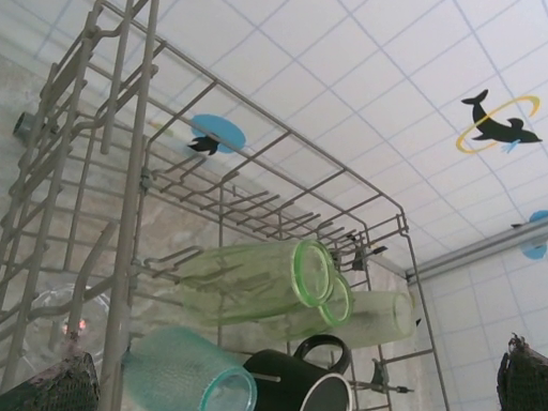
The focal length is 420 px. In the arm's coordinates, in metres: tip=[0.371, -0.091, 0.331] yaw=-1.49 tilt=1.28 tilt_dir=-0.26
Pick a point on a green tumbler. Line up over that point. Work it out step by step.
Green tumbler: pixel (239, 283)
Spot straight below the gripper: left of the picture
Error right in the picture ≈ 0.148 m
Error up in the picture ≈ 0.166 m
Picture right, in the arm's axes = (cos(yaw), sin(yaw)) = (cos(-1.49), sin(-1.49)) = (0.081, -0.997)
Picture up, in the arm's axes = (-sin(yaw), cos(yaw)) = (0.997, 0.081)
Move = error right * picture right + error up * picture up = 0.148 * (0.081, -0.997) + 0.166 * (0.997, 0.081) = (0.177, -0.134) m
Target = tip + move = (0.371, -0.091) + (0.177, -0.134) = (0.548, -0.225) m
Distance to move = sqrt(0.177^2 + (-0.134)^2) = 0.222 m
Lined up already (within 0.02 m)? 0.222 >= 0.02, so no
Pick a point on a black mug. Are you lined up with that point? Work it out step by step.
Black mug: pixel (303, 408)
Spot straight below the gripper: left of the picture
Error right in the picture ≈ 0.229 m
Error up in the picture ≈ 0.068 m
Picture right, in the arm's axes = (cos(yaw), sin(yaw)) = (cos(-1.49), sin(-1.49)) = (0.081, -0.997)
Picture up, in the arm's axes = (-sin(yaw), cos(yaw)) = (0.997, 0.081)
Move = error right * picture right + error up * picture up = 0.229 * (0.081, -0.997) + 0.068 * (0.997, 0.081) = (0.086, -0.223) m
Target = tip + move = (0.371, -0.091) + (0.086, -0.223) = (0.457, -0.314) m
Distance to move = sqrt(0.086^2 + (-0.223)^2) = 0.239 m
Lined up (within 0.02 m)? 0.239 >= 0.02, so no
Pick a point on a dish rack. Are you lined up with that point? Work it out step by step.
Dish rack: pixel (104, 165)
Spot straight below the gripper: left of the picture
Error right in the picture ≈ 0.029 m
Error up in the picture ≈ 0.304 m
Picture right, in the arm's axes = (cos(yaw), sin(yaw)) = (cos(-1.49), sin(-1.49)) = (0.081, -0.997)
Picture up, in the arm's axes = (-sin(yaw), cos(yaw)) = (0.997, 0.081)
Move = error right * picture right + error up * picture up = 0.029 * (0.081, -0.997) + 0.304 * (0.997, 0.081) = (0.305, -0.004) m
Target = tip + move = (0.371, -0.091) + (0.305, -0.004) = (0.676, -0.095) m
Distance to move = sqrt(0.305^2 + (-0.004)^2) = 0.305 m
Lined up (within 0.02 m)? 0.305 >= 0.02, so no
